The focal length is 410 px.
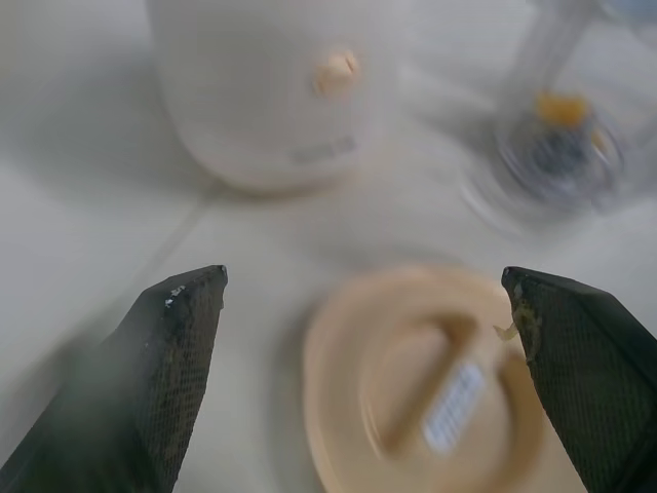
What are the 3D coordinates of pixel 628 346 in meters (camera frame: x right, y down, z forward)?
(0.047, 0.016, 0.062)

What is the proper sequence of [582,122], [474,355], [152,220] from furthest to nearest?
1. [582,122]
2. [152,220]
3. [474,355]

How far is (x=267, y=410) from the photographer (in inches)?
6.78

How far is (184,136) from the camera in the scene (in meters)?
0.218

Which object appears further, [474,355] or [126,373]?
[474,355]

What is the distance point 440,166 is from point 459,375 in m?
0.136

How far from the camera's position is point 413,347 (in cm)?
17.9

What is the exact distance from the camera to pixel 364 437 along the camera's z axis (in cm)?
15.6

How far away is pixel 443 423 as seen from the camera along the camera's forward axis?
0.158 metres

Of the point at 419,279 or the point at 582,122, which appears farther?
the point at 582,122

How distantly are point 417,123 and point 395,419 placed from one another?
7.40 inches

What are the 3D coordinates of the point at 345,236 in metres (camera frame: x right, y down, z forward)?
(0.010, -0.006, 0.221)

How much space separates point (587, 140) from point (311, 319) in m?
0.235

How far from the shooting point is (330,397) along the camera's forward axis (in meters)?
0.164

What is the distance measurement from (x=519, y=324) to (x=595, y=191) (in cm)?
22.0

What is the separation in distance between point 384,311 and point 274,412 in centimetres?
6.6

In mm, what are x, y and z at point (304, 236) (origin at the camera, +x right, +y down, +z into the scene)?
(-13, -6, 218)

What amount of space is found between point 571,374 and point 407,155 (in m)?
0.199

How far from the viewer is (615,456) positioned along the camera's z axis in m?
0.062

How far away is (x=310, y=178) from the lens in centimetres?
23.6

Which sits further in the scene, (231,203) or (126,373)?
(231,203)

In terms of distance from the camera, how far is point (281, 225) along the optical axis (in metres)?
0.221

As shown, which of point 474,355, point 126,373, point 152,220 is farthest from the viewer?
point 152,220
